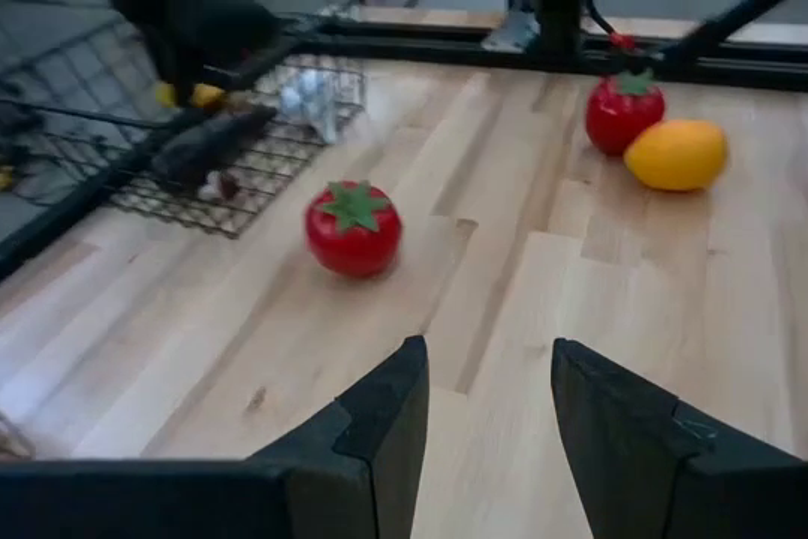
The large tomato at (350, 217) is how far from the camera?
32.9 centimetres
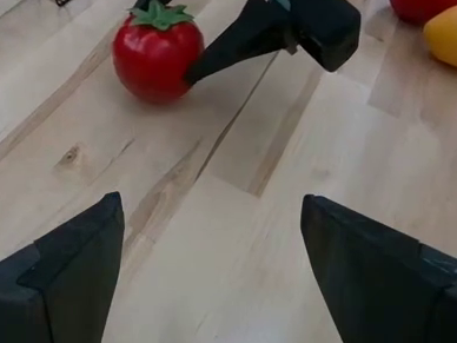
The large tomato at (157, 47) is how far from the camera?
25.6 centimetres
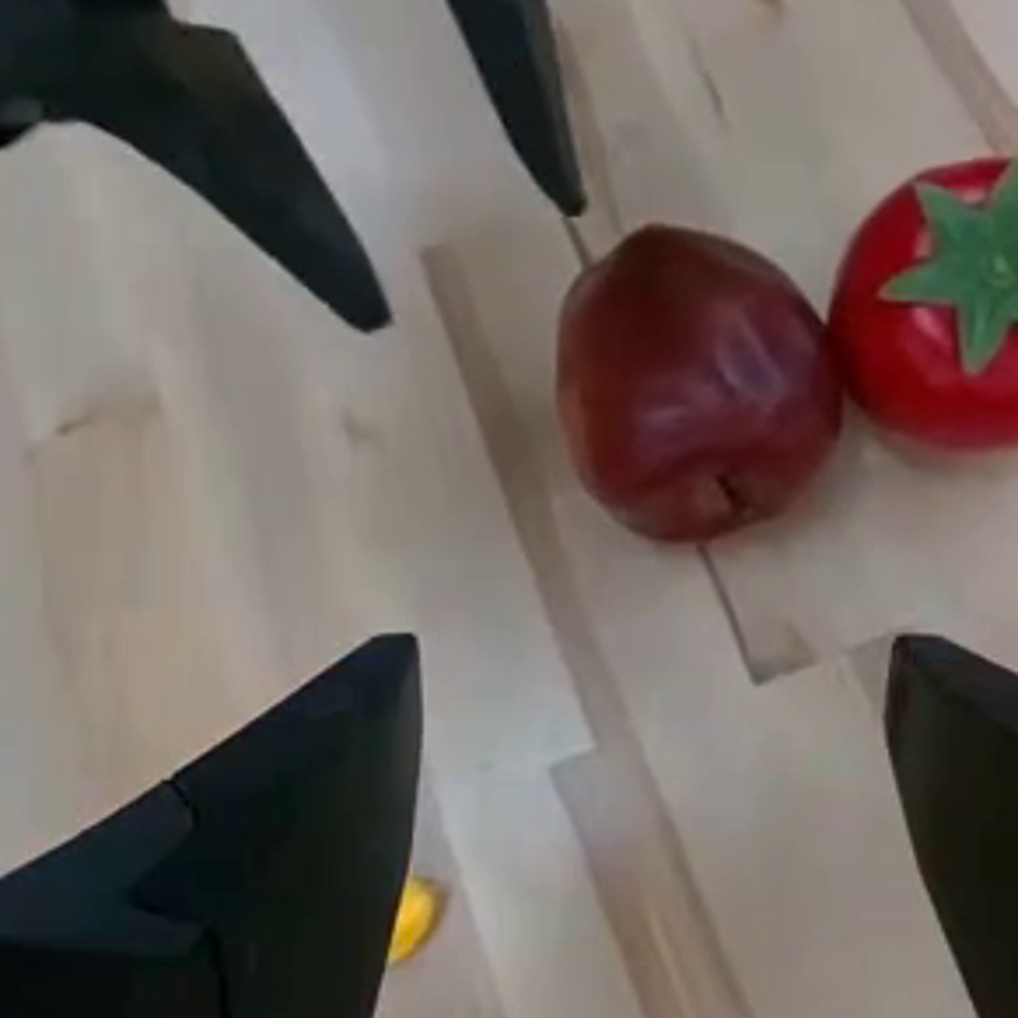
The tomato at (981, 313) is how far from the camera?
24.5 centimetres
